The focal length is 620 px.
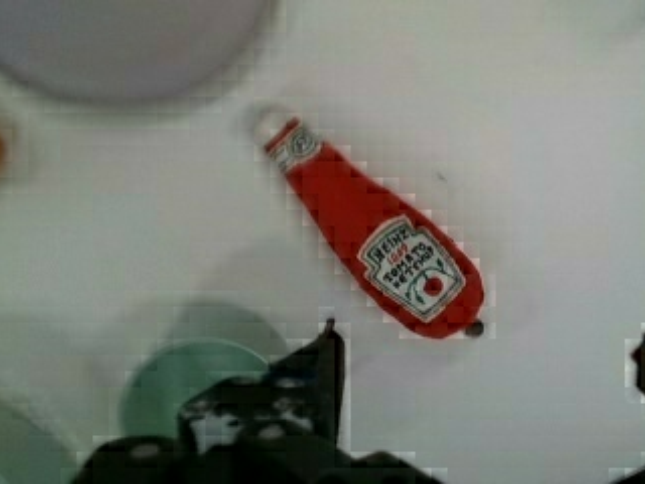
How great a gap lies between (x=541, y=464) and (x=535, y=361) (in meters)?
0.07

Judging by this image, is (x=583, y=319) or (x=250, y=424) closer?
(x=250, y=424)

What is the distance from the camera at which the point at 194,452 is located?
10.2 cm

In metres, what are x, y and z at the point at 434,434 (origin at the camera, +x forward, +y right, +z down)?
(0.444, 0.080, 0.138)

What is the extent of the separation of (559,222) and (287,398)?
1.294ft

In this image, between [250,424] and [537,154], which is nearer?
[250,424]

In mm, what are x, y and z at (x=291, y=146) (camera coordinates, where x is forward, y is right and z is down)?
(435, -22, -67)

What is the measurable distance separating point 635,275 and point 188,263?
0.34 metres

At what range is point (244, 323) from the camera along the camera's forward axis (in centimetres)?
47.4

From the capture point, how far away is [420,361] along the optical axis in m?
0.46

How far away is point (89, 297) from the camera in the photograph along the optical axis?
483mm

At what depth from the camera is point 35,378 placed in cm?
47.9

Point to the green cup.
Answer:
(198,380)

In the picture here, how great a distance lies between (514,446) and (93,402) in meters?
0.31

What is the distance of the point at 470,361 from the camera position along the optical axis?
1.478ft

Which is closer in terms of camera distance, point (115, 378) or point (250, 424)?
point (250, 424)

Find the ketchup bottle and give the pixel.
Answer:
(375, 245)

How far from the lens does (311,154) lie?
434mm

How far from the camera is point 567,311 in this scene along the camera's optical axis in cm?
44.9
